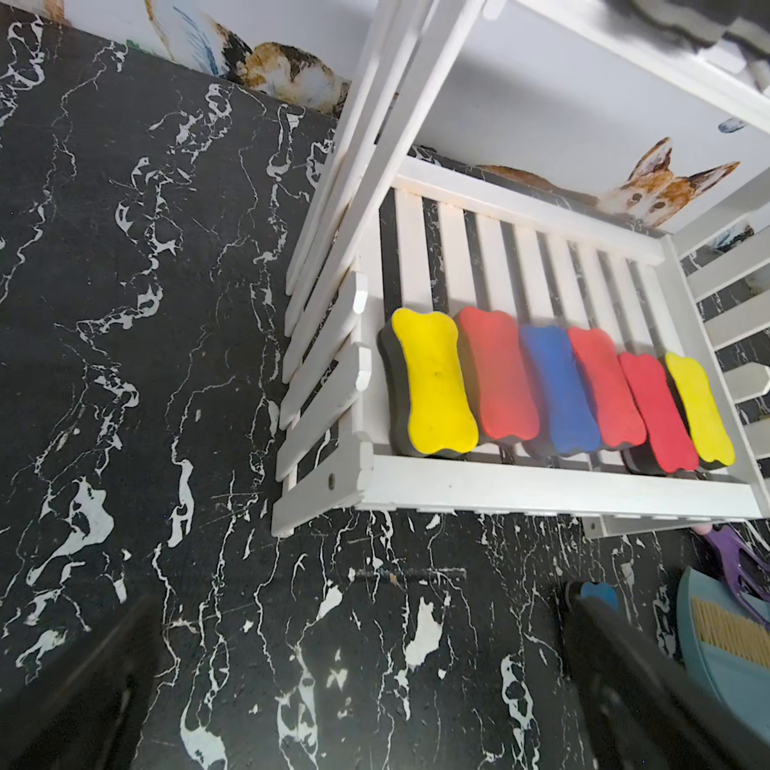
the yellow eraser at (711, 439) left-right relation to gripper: Right.
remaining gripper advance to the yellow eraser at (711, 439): 16.2 cm.
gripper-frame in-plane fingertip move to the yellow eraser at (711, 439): Right 21.7 cm; down 6.8 cm.
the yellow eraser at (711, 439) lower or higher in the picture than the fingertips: Higher.
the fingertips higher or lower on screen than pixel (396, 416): Lower.
